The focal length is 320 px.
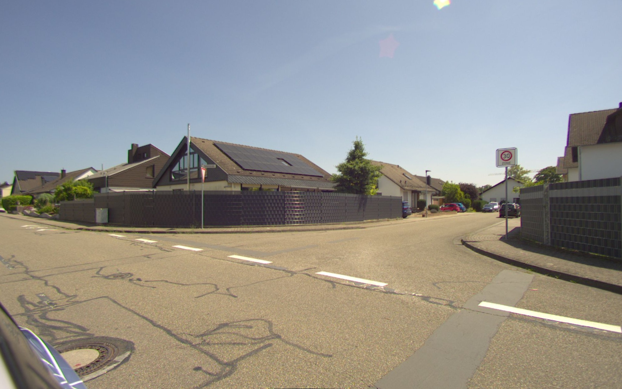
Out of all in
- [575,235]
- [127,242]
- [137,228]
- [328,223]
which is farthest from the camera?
[328,223]

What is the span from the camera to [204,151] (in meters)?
25.5

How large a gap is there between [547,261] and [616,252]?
5.67 feet

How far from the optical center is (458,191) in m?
56.4

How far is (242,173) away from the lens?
969 inches

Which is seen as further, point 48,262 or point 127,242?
point 127,242

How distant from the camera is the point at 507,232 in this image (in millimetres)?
15976

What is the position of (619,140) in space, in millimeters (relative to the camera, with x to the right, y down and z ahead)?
(25332, -4171, 26116)

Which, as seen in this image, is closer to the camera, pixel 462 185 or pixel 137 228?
pixel 137 228

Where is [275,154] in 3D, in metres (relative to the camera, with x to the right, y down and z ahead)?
(-3.12, -3.89, 33.17)

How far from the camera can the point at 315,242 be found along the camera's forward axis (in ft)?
36.2

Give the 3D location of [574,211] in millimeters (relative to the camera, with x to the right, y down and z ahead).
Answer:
(7220, 477, 8698)

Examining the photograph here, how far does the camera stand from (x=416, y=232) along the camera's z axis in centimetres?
1588

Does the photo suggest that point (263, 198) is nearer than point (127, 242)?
No

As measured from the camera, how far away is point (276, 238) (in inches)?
497

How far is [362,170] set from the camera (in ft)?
76.5

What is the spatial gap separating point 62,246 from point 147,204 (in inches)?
262

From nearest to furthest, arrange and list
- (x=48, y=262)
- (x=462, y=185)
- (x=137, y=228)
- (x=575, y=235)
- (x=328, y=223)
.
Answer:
(x=48, y=262)
(x=575, y=235)
(x=137, y=228)
(x=328, y=223)
(x=462, y=185)

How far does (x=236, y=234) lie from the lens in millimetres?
14734

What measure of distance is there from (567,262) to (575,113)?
3525 centimetres

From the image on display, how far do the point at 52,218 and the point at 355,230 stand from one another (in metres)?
28.1

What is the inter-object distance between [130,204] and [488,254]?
1704cm

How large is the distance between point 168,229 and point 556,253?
15419 millimetres
